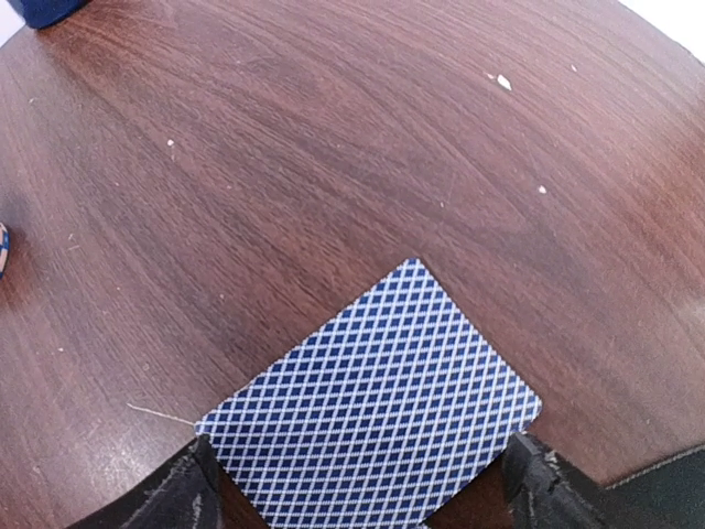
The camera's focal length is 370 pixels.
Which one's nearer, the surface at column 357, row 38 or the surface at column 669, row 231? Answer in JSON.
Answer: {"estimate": "surface at column 669, row 231"}
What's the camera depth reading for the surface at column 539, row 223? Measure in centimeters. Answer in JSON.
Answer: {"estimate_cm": 12.0}
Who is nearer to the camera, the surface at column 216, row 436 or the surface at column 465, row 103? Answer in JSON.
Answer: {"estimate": "surface at column 216, row 436"}
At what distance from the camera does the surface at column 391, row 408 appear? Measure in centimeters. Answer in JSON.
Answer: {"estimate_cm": 9.9}
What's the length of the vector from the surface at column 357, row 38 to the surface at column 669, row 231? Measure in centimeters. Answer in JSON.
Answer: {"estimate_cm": 16.2}
